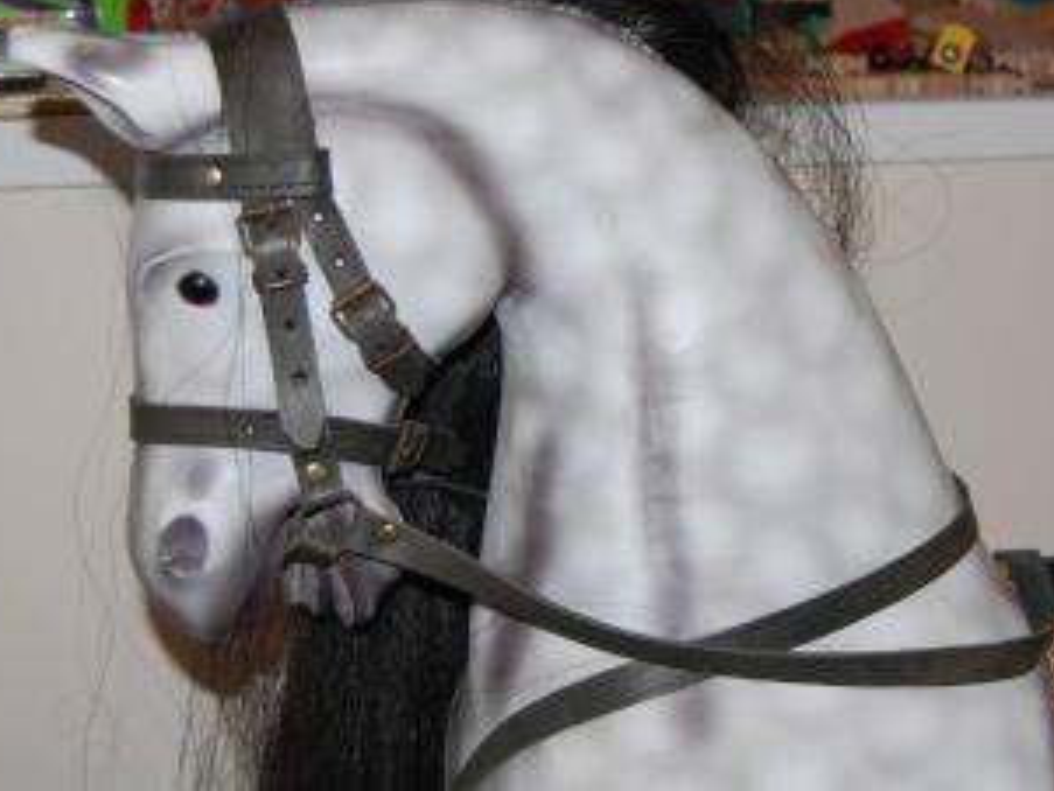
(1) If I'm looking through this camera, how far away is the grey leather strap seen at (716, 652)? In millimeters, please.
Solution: approx. 1473 millimeters
